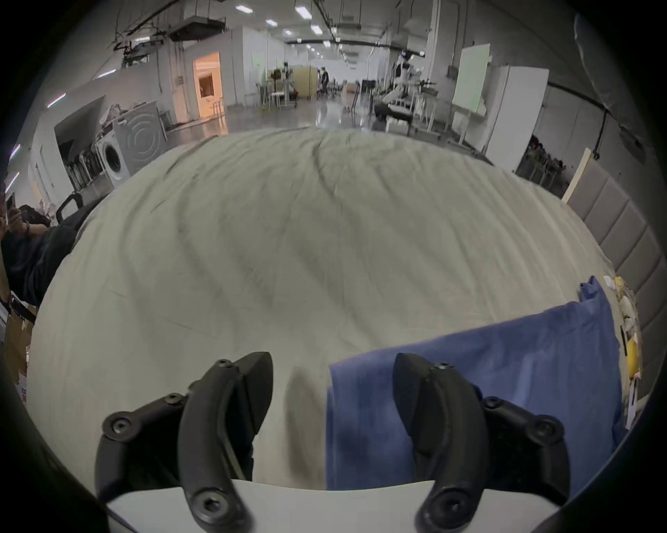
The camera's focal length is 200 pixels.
Camera-to-point (303, 384) range? Use cm.
12.4
Out of point (493, 200) and point (460, 322), which one is the farther away?
point (493, 200)
Between point (272, 201) and point (196, 276), which is nearer the lens?
point (196, 276)
